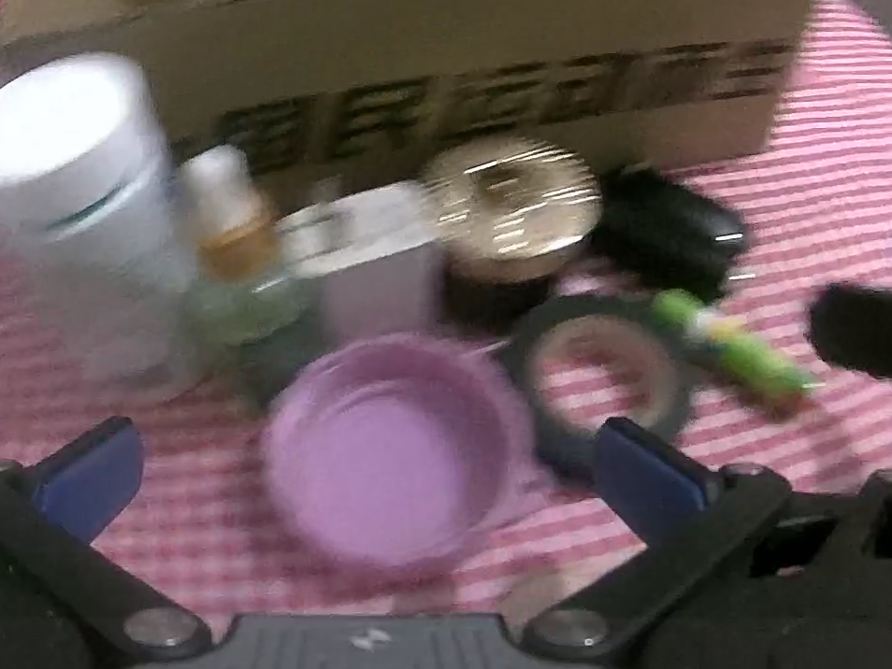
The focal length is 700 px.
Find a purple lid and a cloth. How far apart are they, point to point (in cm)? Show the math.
Purple lid: pixel (395, 451), depth ≈ 20.4 cm
Cloth: pixel (868, 186), depth ≈ 27.5 cm
Offset across the image ≈ 25.2 cm
Depth offset = 27.5 - 20.4 = 7.1 cm
Distance = √(offset across the image² + depth offset²) = √(25.2² + 7.1²) = 26.2 cm
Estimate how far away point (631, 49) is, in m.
0.228
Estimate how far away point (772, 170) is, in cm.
28.2
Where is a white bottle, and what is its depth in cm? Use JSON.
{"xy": [63, 157], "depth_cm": 15.2}
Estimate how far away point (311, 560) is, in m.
0.188
